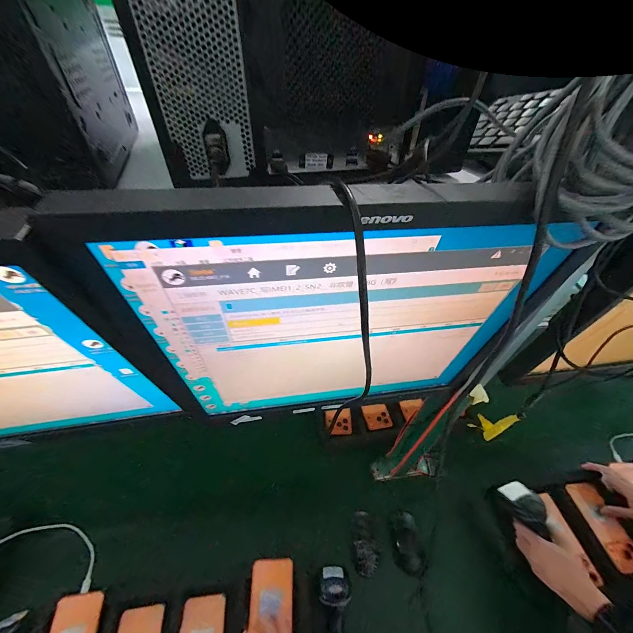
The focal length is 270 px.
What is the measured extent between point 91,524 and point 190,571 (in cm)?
21.5

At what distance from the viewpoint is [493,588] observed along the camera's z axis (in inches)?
22.63

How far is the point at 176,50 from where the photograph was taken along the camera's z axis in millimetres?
215

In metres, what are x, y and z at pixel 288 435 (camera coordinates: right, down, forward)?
(-0.076, 0.327, 0.745)

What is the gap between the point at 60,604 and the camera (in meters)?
0.490

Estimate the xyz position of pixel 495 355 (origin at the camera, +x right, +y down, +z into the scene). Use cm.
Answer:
(23.2, 5.1, 35.2)

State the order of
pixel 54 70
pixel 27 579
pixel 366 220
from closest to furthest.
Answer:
pixel 366 220, pixel 54 70, pixel 27 579

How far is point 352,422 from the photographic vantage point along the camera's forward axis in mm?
814

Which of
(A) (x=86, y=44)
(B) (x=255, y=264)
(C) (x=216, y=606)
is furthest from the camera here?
(C) (x=216, y=606)

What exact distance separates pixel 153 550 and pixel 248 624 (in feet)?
0.785

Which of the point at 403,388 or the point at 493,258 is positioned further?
the point at 403,388

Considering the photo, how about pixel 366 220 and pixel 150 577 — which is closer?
pixel 366 220

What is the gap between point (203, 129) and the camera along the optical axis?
10.13 inches

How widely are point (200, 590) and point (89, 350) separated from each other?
1.933ft

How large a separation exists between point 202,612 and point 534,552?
25.38 inches

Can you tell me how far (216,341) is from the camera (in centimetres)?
24.0

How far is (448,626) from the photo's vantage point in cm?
54.0

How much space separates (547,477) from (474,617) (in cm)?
35.7

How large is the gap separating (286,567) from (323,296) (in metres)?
0.600

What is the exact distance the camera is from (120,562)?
0.536 metres

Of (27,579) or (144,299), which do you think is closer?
(144,299)

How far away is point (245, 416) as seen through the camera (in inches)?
14.81

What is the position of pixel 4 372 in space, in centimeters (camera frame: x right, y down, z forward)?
(-26.4, 4.8, 23.0)
